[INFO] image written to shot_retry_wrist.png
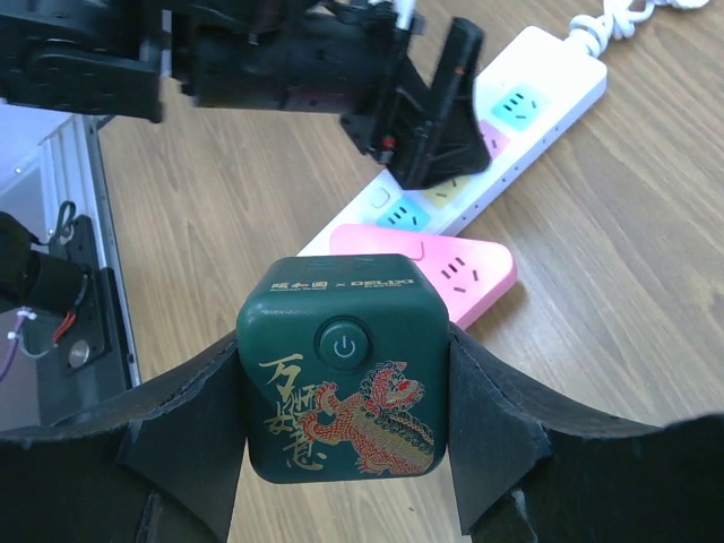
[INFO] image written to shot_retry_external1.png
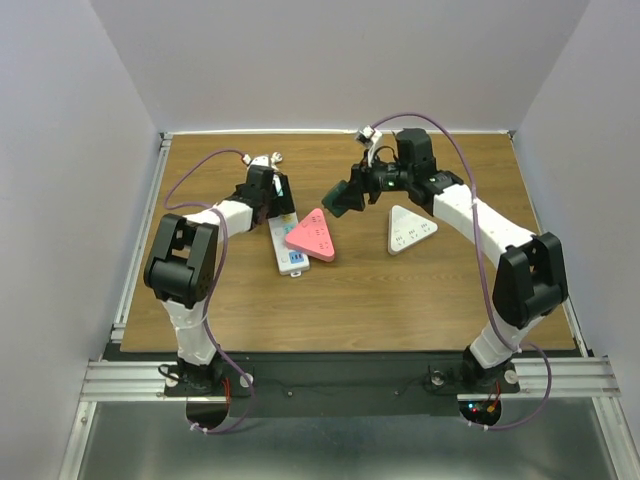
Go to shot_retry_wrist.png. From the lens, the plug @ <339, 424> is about 120 mm away.
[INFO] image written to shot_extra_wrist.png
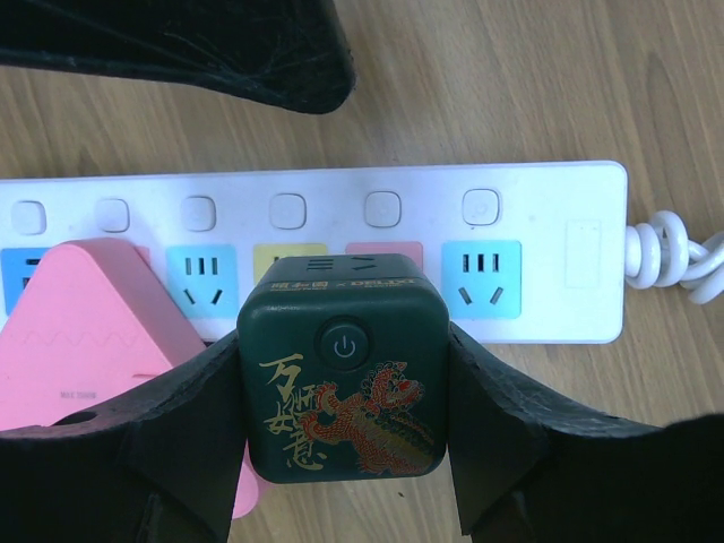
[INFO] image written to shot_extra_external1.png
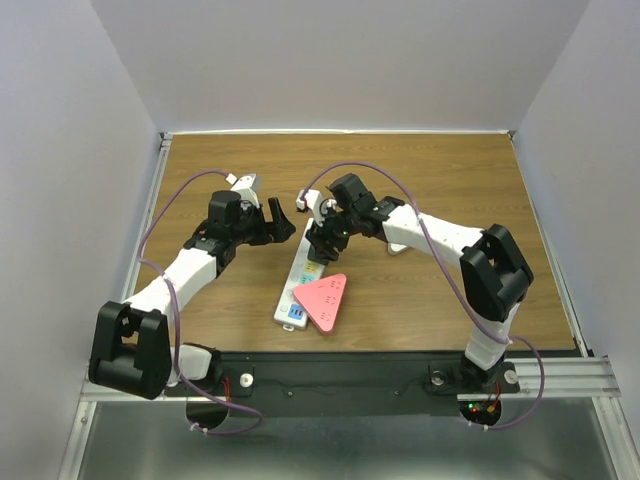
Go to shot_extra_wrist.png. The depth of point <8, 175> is 241 mm.
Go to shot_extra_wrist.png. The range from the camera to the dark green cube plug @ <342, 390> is 118 mm.
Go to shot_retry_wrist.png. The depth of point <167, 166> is 538 mm.
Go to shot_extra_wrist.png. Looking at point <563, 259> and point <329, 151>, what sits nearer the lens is point <563, 259>.
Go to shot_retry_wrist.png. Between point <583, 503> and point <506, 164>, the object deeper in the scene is point <506, 164>.
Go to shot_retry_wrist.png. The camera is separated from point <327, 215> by 421 mm.
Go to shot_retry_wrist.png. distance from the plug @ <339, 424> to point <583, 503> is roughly 74 mm
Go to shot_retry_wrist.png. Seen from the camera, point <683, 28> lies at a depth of 337 mm.
